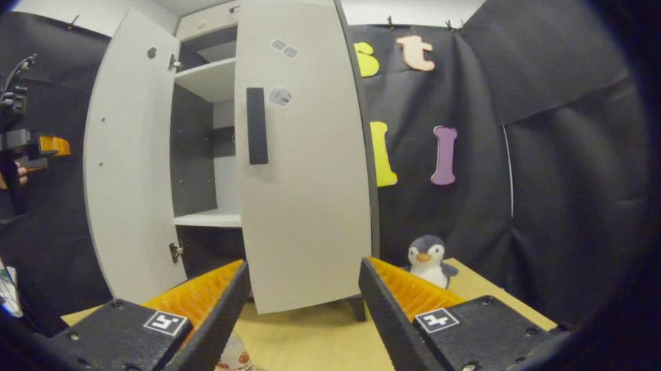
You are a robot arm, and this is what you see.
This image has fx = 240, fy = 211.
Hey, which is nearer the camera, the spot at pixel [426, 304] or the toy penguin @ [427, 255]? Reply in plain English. Should be the spot at pixel [426, 304].
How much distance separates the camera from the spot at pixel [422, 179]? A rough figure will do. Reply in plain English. 0.97 meters, roughly.
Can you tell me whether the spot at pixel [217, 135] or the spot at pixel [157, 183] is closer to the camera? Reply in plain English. The spot at pixel [157, 183] is closer.
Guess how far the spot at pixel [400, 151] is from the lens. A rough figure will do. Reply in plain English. The spot at pixel [400, 151] sits about 0.96 meters away.
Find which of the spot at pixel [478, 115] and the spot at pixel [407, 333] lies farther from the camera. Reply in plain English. The farther one is the spot at pixel [478, 115].
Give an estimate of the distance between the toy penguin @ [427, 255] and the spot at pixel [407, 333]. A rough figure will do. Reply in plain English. That's roughly 0.61 meters.
